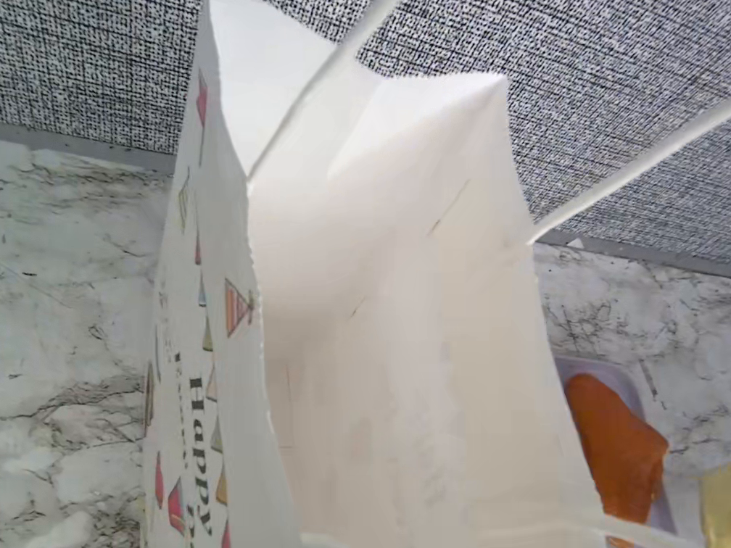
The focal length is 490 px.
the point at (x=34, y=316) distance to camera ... 32.8 cm
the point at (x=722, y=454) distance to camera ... 55.1 cm
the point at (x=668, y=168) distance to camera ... 58.5 cm
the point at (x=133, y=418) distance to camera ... 32.3 cm
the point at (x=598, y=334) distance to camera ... 55.8 cm
